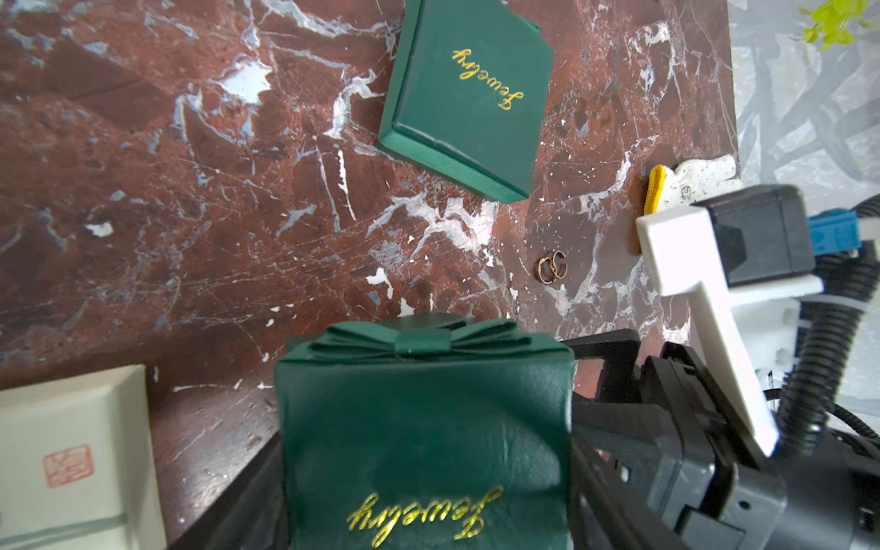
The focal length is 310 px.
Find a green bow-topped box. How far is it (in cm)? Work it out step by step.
Location: (426, 407)
Opposite edges: (280, 431), (570, 432)
Size in the image = √((570 − 280)² + (432 − 431)²) = 290 px
True size ≈ 7.9 cm
Distance = focal length × true size ÷ size in the image = 310 × 7.9 ÷ 290 = 8.4 cm
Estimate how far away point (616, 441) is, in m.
0.118
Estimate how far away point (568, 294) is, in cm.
24.5
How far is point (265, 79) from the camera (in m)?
0.138
